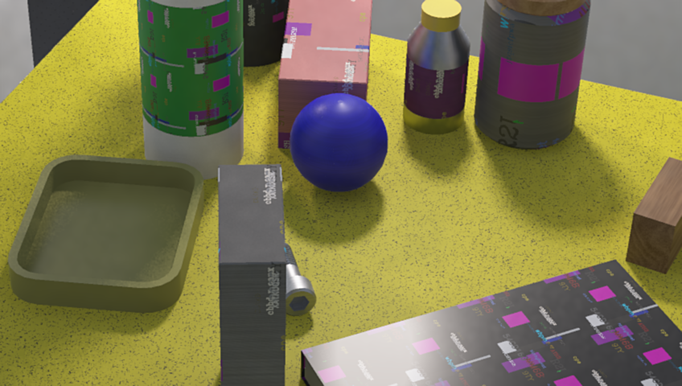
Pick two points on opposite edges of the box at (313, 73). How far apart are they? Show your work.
Physical size ≈ 6.7 cm
Endpoints: (279, 72), (368, 76)
Size in the image = √((368 - 279)² + (76 - 72)²) = 89 px
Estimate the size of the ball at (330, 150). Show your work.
Physical size ≈ 7.2 cm
Endpoints: (304, 177), (373, 107)
Size in the image = √((373 - 304)² + (177 - 107)²) = 98 px
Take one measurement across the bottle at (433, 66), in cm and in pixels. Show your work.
Physical size ≈ 4.8 cm
Endpoints: (405, 64), (468, 69)
Size in the image = √((468 - 405)² + (69 - 64)²) = 63 px
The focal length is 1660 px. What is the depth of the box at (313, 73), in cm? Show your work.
Depth = focal length · physical size / size in the image = 1660 · 6.7 / 89 = 125.0 cm
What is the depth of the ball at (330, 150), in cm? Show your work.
Depth = focal length · physical size / size in the image = 1660 · 7.2 / 98 = 122.0 cm
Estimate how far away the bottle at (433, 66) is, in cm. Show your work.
Depth = focal length · physical size / size in the image = 1660 · 4.8 / 63 = 126.5 cm
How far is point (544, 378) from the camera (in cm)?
105.0
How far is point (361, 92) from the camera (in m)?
1.246
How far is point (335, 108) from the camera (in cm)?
119.9
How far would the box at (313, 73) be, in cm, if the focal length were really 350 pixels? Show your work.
Depth = focal length · physical size / size in the image = 350 · 6.7 / 89 = 26.3 cm
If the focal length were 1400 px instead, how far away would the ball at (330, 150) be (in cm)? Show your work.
Depth = focal length · physical size / size in the image = 1400 · 7.2 / 98 = 102.9 cm
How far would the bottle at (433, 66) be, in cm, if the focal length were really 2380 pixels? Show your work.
Depth = focal length · physical size / size in the image = 2380 · 4.8 / 63 = 181.3 cm
